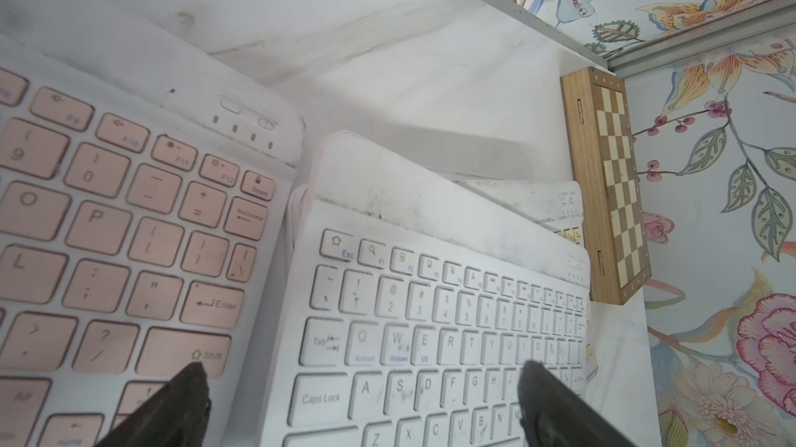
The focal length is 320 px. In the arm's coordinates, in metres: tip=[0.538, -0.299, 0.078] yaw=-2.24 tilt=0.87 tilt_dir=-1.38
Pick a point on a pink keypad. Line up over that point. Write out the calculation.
Pink keypad: at (87, 230)
Spot straight below the gripper: (325, 360)
Error right in the image ≈ -0.071 m
Error up in the image ≈ 0.043 m
Image right, in the arm's axes = (cos(yaw), sin(yaw)) = (cos(-2.24), sin(-2.24)) = (-0.620, -0.784)
Image up, in the arm's axes = (-sin(yaw), cos(yaw)) = (0.784, -0.620)
Move = error right × image right + error up × image up = -0.071 × (-0.620, -0.784) + 0.043 × (0.784, -0.620) = (0.078, 0.029) m
New position = tip + move = (0.538, -0.299) + (0.078, 0.029) = (0.616, -0.270) m
Distance to move = √(0.078² + 0.029²) = 0.083 m
Lined up already (within 0.02 m)? 0.083 ≥ 0.02, so no
